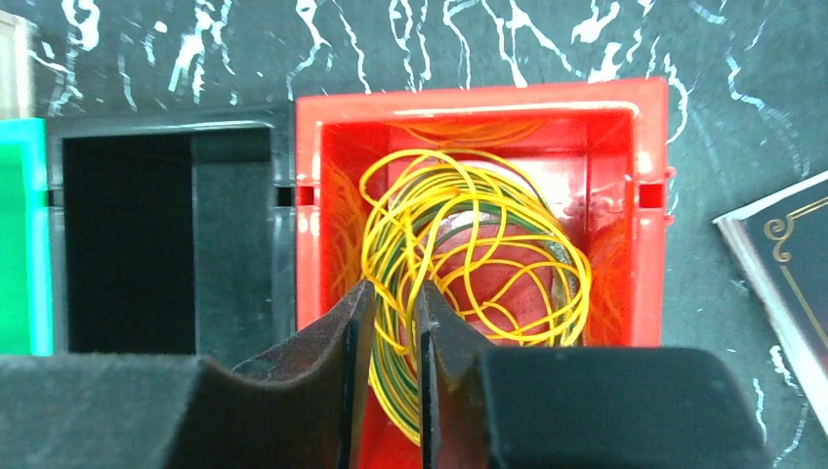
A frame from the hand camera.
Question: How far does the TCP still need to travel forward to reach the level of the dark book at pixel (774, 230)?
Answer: 2.6cm

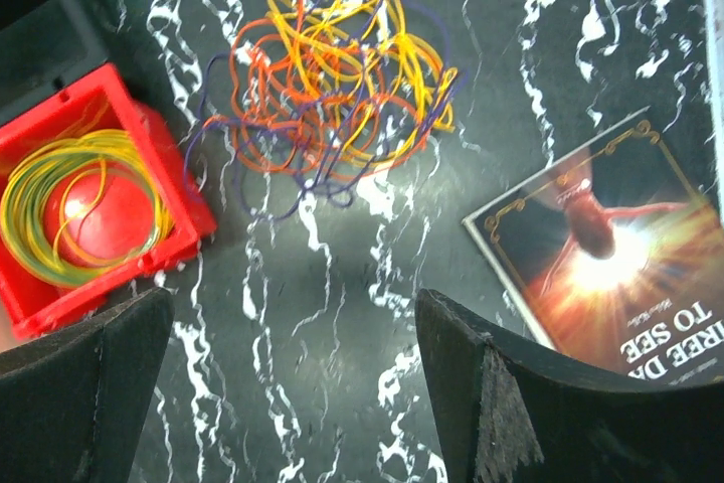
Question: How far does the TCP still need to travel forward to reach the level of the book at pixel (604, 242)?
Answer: 11.0cm

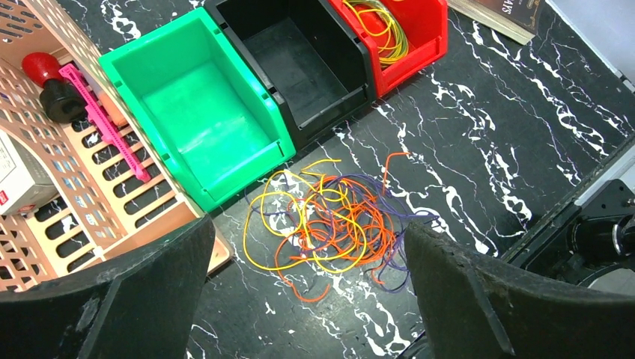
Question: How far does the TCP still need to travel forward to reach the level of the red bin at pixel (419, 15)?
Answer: 34.5cm

